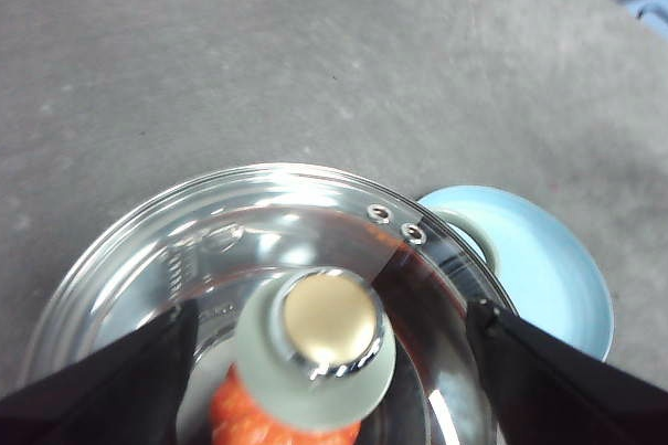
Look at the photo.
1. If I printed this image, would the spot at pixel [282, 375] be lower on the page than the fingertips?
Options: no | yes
yes
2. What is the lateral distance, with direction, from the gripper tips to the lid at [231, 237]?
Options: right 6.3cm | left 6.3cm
left 6.3cm
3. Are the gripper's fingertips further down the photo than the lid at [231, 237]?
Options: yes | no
yes
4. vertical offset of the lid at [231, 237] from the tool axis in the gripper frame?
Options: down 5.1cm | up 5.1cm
down 5.1cm
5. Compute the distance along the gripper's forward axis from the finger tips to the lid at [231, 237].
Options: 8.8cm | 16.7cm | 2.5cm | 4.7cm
16.7cm
